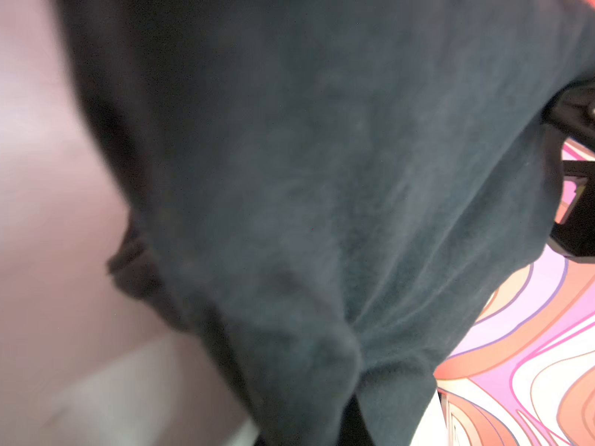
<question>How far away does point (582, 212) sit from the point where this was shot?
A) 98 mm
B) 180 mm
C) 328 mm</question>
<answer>B</answer>
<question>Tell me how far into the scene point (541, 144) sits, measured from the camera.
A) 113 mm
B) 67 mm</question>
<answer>A</answer>
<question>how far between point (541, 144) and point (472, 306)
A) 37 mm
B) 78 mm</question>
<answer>B</answer>
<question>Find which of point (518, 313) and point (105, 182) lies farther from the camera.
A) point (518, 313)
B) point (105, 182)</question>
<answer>A</answer>
